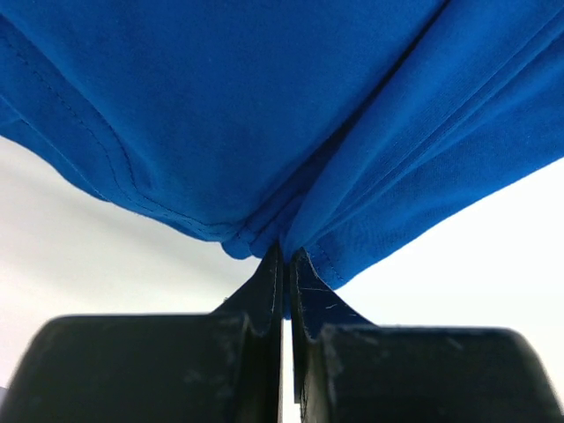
Which is further off, the point at (174, 250) or the point at (62, 140)? -> The point at (174, 250)
Which is further off, the point at (291, 298) or the point at (60, 332)? -> The point at (291, 298)
How far does the point at (191, 131) lie from the point of view of this shot? -> 126 mm
Is the point at (318, 152) less than 200 mm out from the lens? (Y/N) -> Y
In the actual world, the point at (191, 131) is how far from the point at (527, 231)? -> 141 mm
What distance separates the point at (527, 231) from the camera? -> 141 mm
